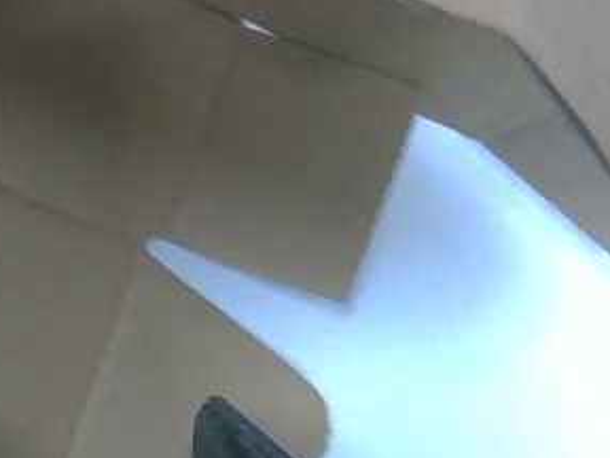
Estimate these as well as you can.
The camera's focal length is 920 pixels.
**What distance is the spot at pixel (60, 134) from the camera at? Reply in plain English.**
The distance between the lens and the spot at pixel (60, 134) is 17.5 cm.

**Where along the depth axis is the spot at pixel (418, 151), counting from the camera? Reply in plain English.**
Relative to the camera, the spot at pixel (418, 151) sits at a depth of 21.3 cm.

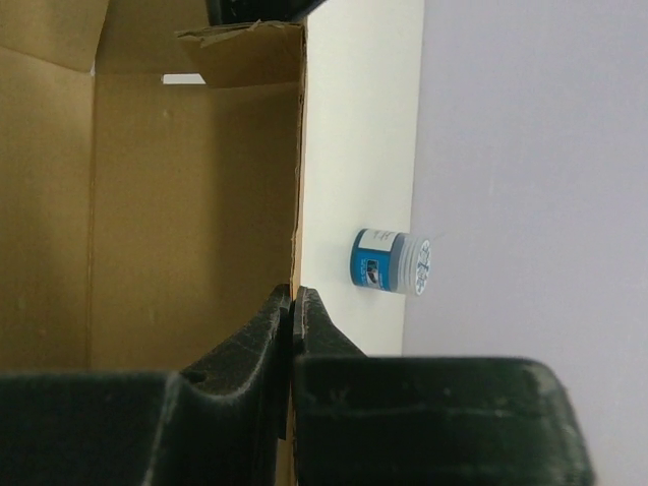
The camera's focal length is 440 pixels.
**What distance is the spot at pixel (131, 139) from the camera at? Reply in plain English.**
The distance between the lens and the spot at pixel (131, 139) is 19.6 cm.

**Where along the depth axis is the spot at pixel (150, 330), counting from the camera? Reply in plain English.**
Relative to the camera, the spot at pixel (150, 330) sits at a depth of 19.9 cm.

